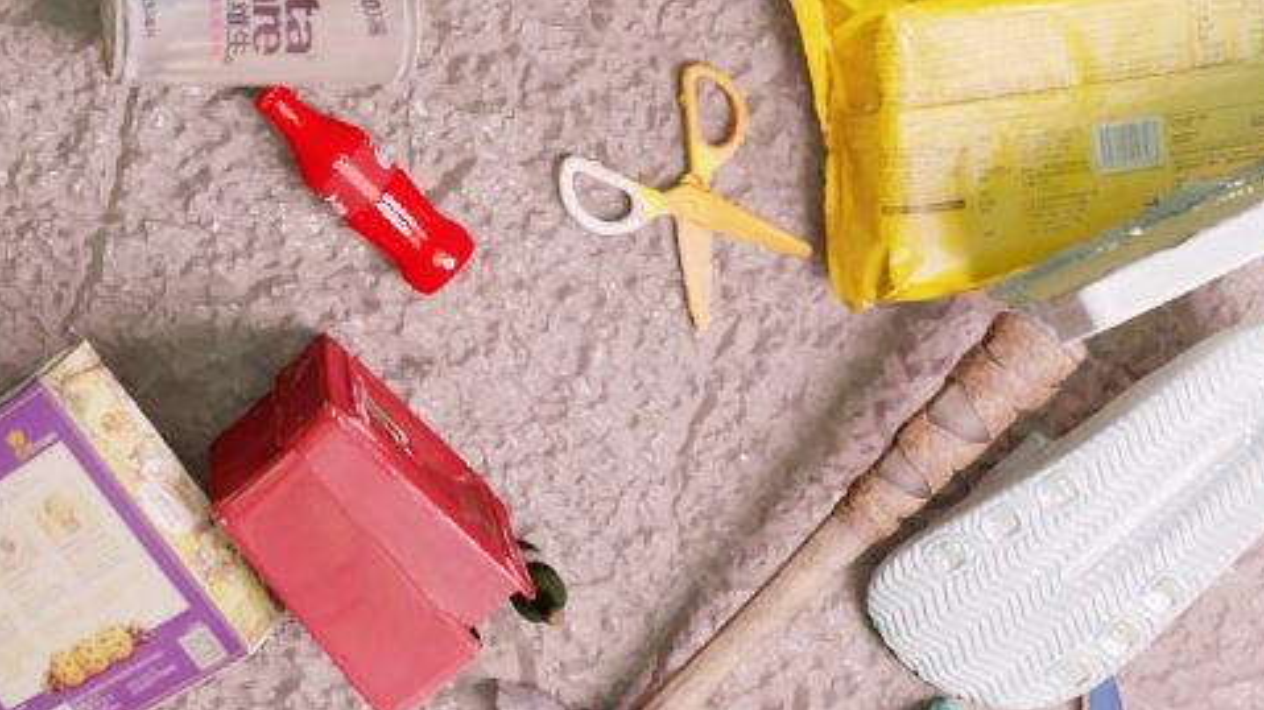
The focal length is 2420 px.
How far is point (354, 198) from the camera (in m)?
1.081
